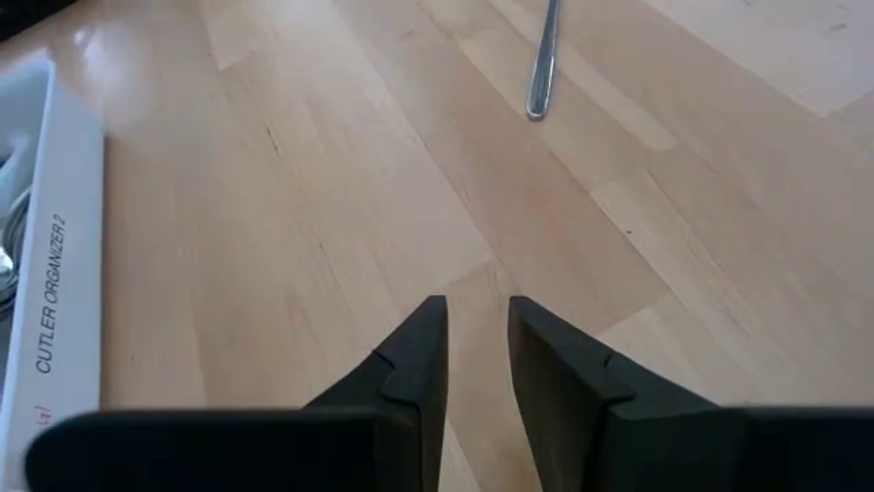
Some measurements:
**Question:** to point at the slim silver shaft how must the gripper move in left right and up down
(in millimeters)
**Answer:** right by 48 millimeters, up by 64 millimeters

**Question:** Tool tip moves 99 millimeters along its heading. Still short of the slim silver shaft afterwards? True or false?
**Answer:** true

